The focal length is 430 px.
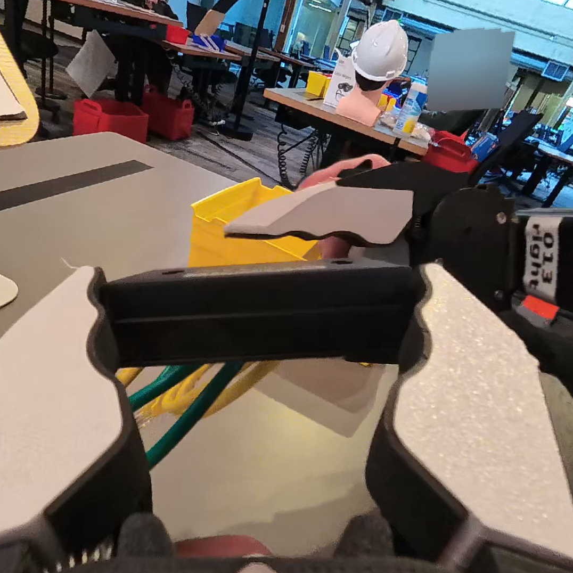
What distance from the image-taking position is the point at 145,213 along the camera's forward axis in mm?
697

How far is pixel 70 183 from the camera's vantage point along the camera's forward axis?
70.5 cm

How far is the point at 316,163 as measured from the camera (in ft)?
12.610

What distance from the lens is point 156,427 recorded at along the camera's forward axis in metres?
0.359

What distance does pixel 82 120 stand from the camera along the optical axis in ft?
8.947

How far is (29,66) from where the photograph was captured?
4122mm

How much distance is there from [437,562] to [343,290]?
0.064 m

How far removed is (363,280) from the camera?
115mm

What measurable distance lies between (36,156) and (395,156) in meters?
1.530

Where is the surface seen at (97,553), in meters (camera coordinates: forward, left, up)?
(0.068, 0.032, -0.044)

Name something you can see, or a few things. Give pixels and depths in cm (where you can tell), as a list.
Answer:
- black switch (257, 315): 11.6 cm
- yellow bin (217, 242)
- grey table (80, 226): 59.8 cm

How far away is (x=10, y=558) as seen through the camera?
0.173 ft

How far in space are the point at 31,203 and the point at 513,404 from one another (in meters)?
0.691

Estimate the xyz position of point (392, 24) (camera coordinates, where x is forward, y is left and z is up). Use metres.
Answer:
(1.704, -0.396, 1.010)
